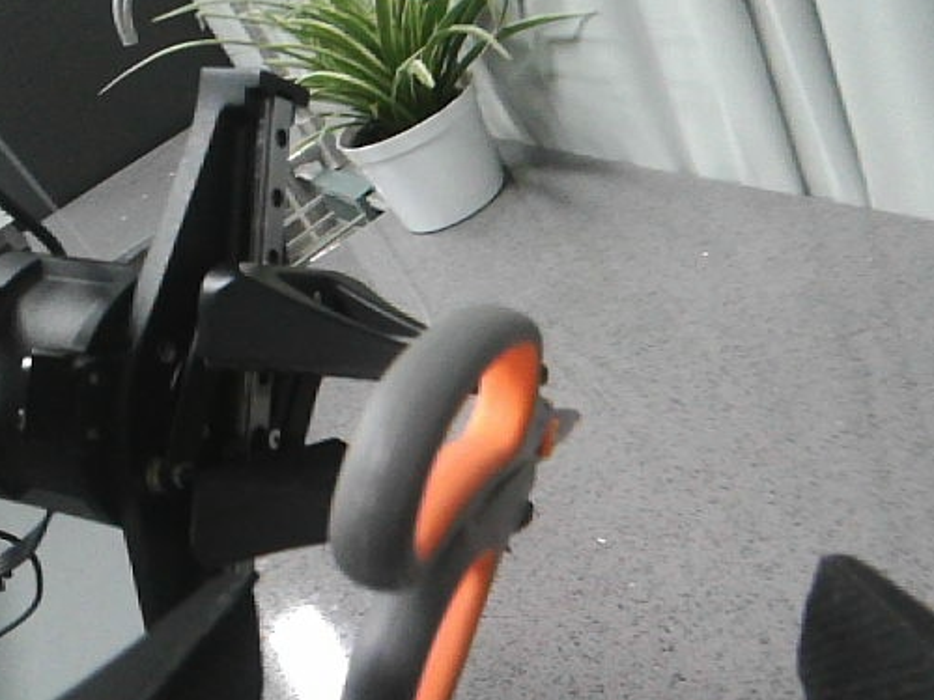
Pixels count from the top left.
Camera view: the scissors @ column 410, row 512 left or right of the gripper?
Left

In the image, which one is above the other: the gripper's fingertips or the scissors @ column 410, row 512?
The scissors @ column 410, row 512

